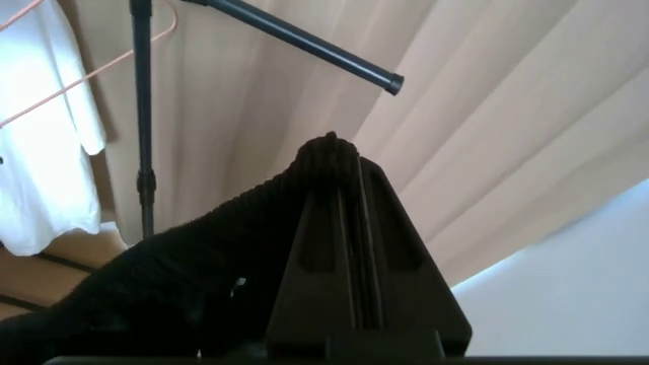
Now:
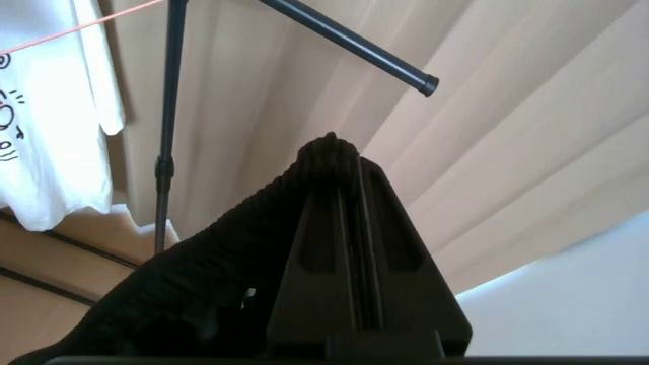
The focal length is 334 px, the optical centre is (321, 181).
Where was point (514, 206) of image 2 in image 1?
[500, 194]
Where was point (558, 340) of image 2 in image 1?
[553, 323]
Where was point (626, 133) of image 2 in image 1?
[599, 115]
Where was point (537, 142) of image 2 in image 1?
[516, 130]
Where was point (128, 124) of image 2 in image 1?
[109, 142]
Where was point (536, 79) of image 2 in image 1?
[508, 69]
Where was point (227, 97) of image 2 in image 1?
[207, 108]
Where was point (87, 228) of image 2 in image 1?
[78, 249]
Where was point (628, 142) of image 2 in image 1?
[602, 124]
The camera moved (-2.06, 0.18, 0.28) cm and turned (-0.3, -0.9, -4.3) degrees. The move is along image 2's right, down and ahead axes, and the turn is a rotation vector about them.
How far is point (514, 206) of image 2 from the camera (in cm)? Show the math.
Same point in image 1: (500, 194)
Lens distortion: small
With the camera's turn undone = (500, 194) rotated by (0.3, 0.9, 4.3) degrees = (505, 206)
Parallax in x = 505 - 514 = -9 px, too small to triangulate
Depth: about 81.6 cm
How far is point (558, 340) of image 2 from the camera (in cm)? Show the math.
Same point in image 1: (553, 323)
Lens distortion: small
With the camera's turn undone = (553, 323) rotated by (0.3, 0.9, 4.3) degrees = (549, 340)
Parallax in x = 549 - 558 = -9 px, too small to triangulate
Depth: about 82.2 cm
